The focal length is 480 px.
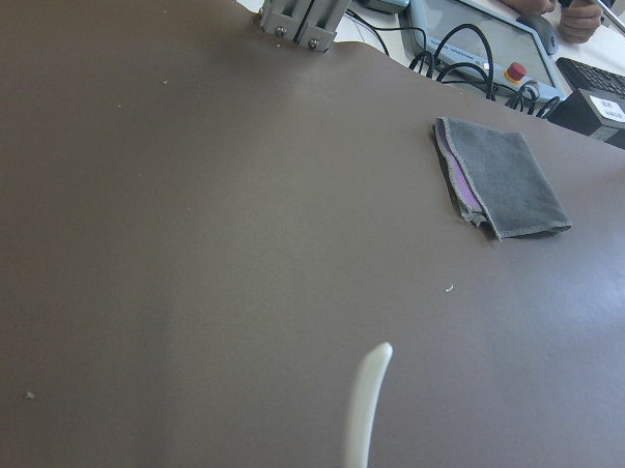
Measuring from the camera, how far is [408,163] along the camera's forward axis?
43.3cm

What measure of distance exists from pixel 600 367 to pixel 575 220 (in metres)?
0.168

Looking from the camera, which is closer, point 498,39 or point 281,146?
point 281,146

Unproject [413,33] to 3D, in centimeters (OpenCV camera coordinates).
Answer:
(16.1, -32.1, 77.4)

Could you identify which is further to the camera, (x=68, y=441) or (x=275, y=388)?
(x=275, y=388)

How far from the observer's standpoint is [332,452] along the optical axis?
10.43 inches

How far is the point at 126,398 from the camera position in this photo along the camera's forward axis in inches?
9.37

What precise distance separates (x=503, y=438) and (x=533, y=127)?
1.274 ft

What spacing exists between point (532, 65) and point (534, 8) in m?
0.266

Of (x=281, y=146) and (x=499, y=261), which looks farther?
(x=499, y=261)

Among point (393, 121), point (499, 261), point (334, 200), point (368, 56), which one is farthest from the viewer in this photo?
point (368, 56)

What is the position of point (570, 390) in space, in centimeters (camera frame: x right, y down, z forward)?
(19.8, 12.0, 36.6)

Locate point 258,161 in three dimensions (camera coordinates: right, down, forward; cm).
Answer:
(-4.0, -5.4, 35.9)

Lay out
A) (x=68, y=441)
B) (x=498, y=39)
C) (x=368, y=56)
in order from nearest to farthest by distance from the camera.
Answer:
(x=68, y=441), (x=368, y=56), (x=498, y=39)

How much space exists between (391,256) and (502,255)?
0.120m

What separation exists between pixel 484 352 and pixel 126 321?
9.71 inches

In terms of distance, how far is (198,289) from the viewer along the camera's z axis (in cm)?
28.5

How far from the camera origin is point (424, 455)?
28.7 cm

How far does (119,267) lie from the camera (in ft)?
0.893

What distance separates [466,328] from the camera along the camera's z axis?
0.356 meters

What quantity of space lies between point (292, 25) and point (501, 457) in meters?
0.377

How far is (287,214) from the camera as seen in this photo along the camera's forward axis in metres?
0.343

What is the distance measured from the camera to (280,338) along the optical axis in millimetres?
290
